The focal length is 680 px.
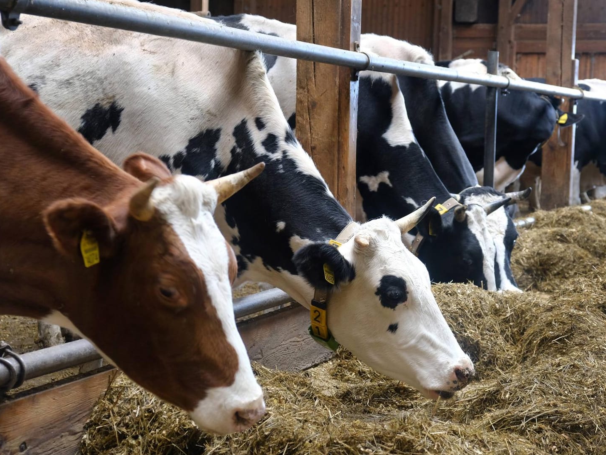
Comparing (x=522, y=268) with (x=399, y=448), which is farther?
(x=522, y=268)

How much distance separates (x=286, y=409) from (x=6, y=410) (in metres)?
1.05

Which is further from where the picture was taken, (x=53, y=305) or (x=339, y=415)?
(x=339, y=415)

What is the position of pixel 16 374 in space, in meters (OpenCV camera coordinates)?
(-0.96, 0.49, 2.29)

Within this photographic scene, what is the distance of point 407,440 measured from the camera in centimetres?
250

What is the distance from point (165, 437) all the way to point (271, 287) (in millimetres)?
2924

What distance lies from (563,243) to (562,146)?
2537 mm

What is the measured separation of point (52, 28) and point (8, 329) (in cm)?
210

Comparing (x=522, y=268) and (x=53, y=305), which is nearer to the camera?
(x=53, y=305)

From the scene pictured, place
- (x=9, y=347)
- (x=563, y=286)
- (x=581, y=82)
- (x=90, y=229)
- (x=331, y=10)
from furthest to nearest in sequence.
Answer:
(x=581, y=82) > (x=563, y=286) > (x=331, y=10) > (x=9, y=347) > (x=90, y=229)

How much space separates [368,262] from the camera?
3002 millimetres

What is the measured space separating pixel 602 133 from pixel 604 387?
8539 mm

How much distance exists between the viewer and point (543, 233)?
6.75 metres

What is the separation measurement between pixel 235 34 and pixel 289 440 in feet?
5.50

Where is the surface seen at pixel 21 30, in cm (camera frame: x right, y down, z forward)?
(-141, -98, 343)

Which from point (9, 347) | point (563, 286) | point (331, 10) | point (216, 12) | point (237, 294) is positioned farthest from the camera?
point (216, 12)

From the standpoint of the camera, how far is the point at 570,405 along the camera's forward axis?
2.94m

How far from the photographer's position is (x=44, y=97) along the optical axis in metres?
3.23

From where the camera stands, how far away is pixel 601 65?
47.5 feet

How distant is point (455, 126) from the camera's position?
295 inches

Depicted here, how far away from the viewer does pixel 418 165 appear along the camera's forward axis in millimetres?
4802

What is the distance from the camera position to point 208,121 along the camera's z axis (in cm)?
340

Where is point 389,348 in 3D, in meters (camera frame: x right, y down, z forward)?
(0.38, 0.53, 2.99)
